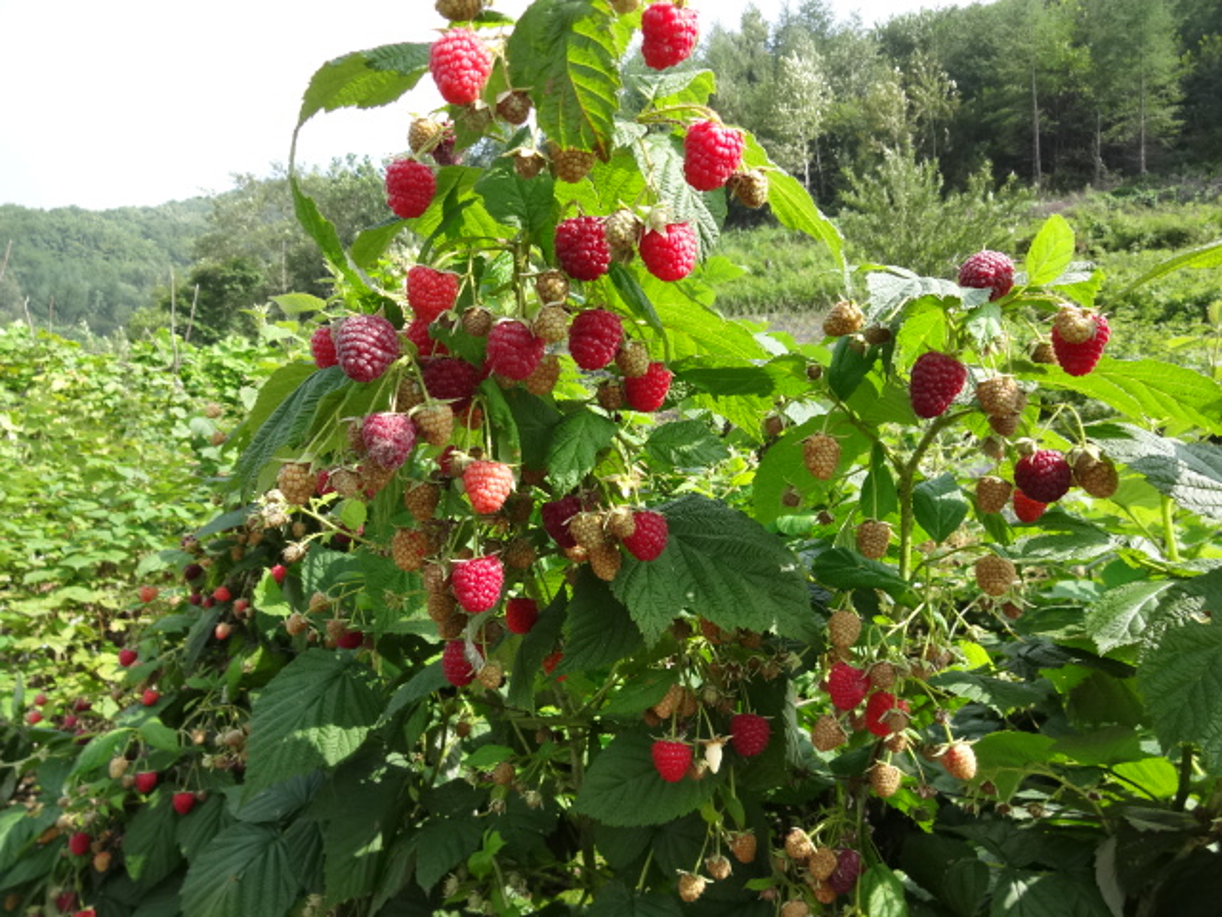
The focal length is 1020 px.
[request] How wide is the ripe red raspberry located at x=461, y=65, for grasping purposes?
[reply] 1.9 cm
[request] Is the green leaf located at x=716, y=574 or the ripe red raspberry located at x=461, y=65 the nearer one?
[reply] The ripe red raspberry
